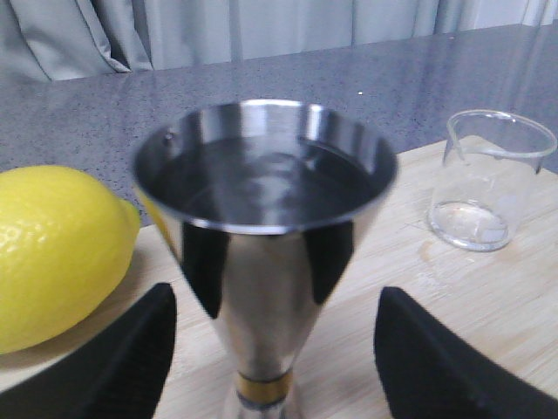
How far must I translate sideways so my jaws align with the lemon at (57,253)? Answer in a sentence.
The TCP must translate sideways to align with the lemon at (57,253), by 3.0 inches left.
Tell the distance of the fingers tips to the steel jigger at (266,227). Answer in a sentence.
The steel jigger at (266,227) lies roughly 2.5 inches from the fingertips.
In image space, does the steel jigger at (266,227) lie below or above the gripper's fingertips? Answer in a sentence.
In the image, the steel jigger at (266,227) is above the gripper's fingertips.
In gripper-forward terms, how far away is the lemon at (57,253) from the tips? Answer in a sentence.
Projected onto the approach axis, the distance from the fingertips to the lemon at (57,253) comes to 1.5 inches.
